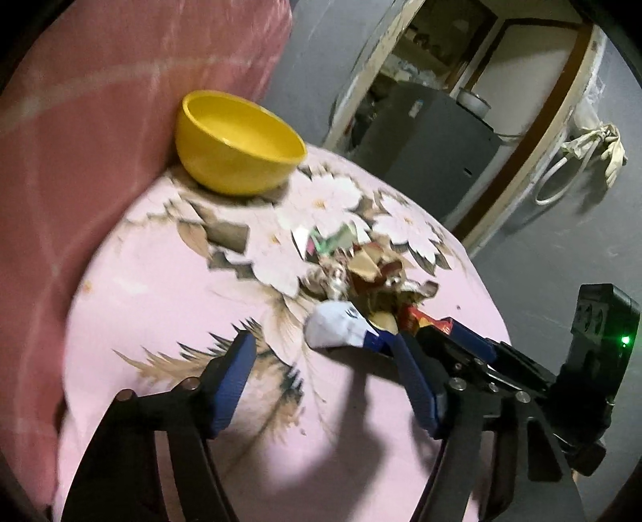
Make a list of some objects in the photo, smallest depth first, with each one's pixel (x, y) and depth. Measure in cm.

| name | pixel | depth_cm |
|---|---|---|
| yellow bowl | [230, 144] | 15.4 |
| red snack wrapper | [410, 319] | 17.0 |
| metal pot | [470, 100] | 86.8 |
| dark gray refrigerator | [429, 147] | 93.3 |

